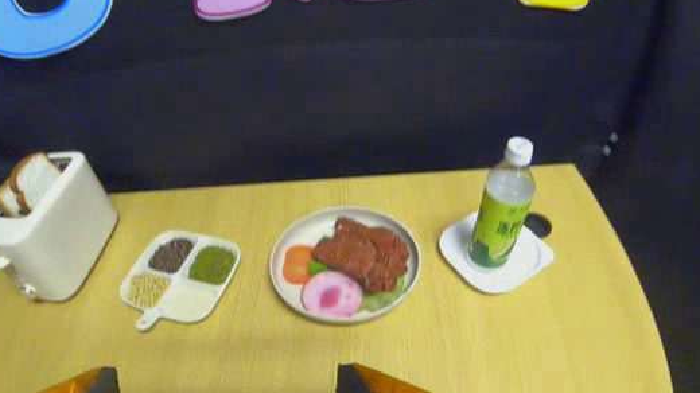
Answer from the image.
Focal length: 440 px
**Question:** In this image, which is closer: the point at (378, 261) or the point at (459, 202)? Reply in plain English.
**Answer:** It's the point at (378, 261).

**Question:** Find the depth of the point at (427, 216). Reply in plain English.
**Answer:** Roughly 0.706 m.

**Question:** Depth of the point at (430, 62) from the viewer? Reply in plain English.
**Answer:** About 0.675 m from the camera.

**Question:** Depth comparison between the point at (93, 205) and the point at (378, 333): which is farther? Reply in plain English.
**Answer:** The point at (93, 205) is further.

